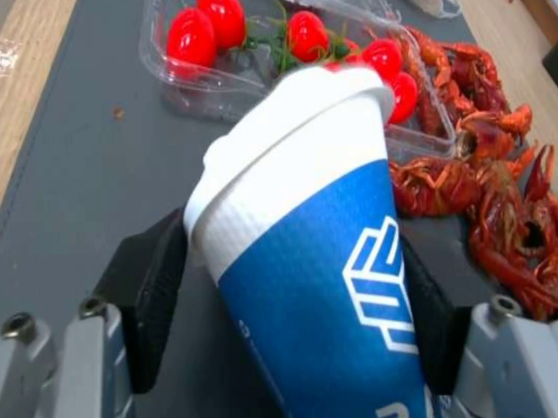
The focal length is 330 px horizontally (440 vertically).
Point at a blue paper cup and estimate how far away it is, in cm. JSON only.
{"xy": [291, 224], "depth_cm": 9.7}
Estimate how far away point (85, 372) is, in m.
0.065
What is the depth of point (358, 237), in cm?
9.5
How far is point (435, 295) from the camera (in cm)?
8.6
